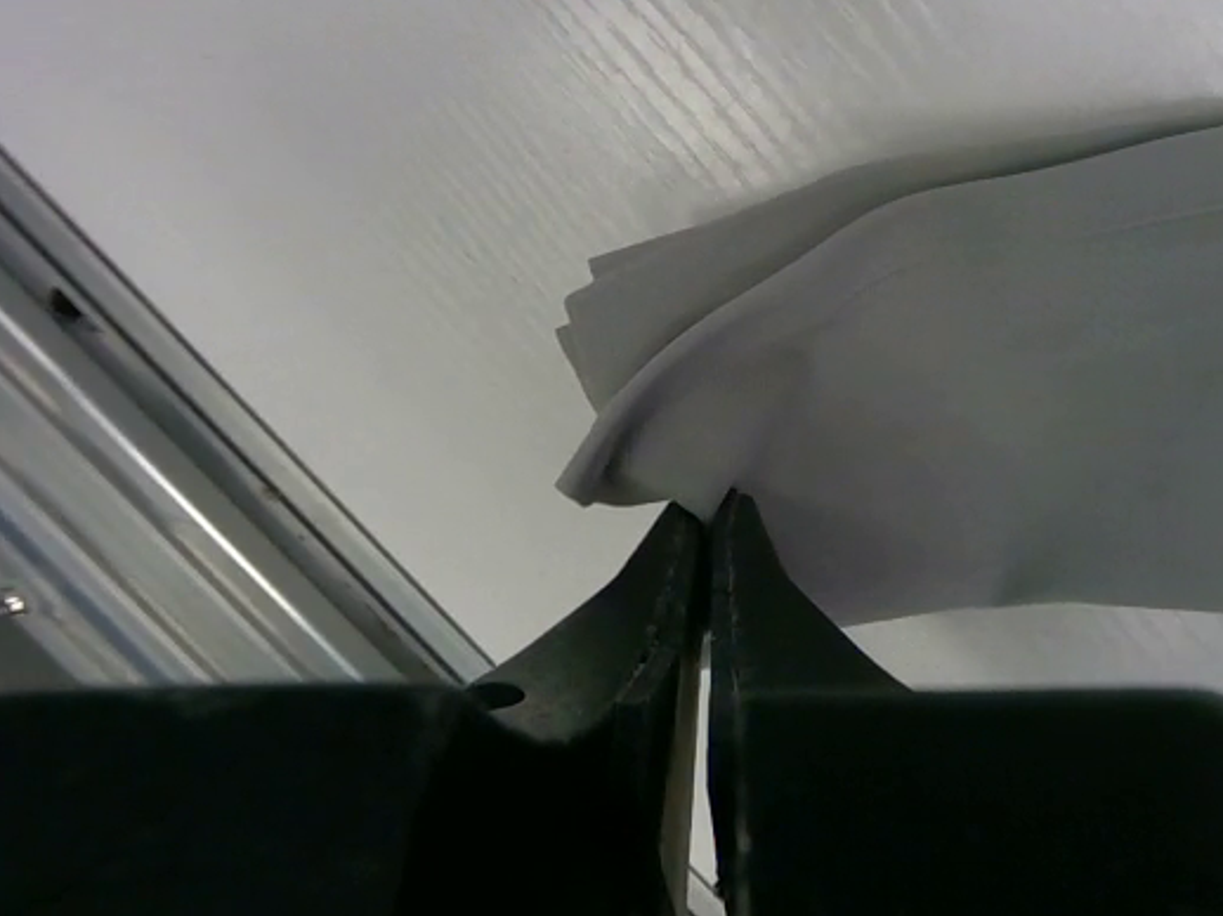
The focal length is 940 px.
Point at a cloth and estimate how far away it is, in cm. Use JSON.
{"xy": [1179, 371], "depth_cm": 14.4}
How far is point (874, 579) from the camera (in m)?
0.17
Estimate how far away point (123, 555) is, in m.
0.25
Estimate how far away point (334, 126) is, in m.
0.18
